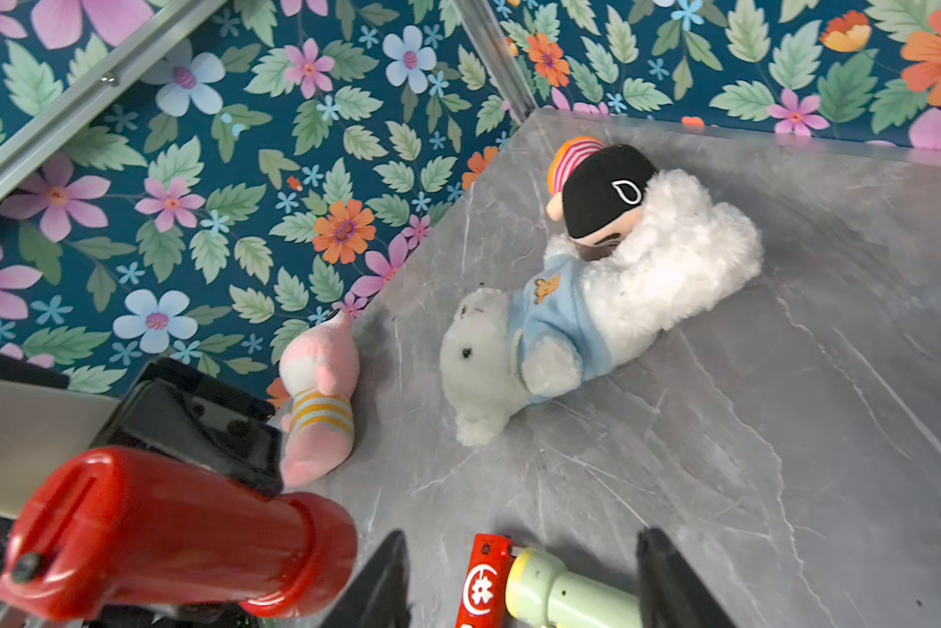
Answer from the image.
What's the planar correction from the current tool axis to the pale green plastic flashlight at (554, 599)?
right by 2.9 cm, down by 22.9 cm
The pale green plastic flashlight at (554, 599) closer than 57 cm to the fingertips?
yes
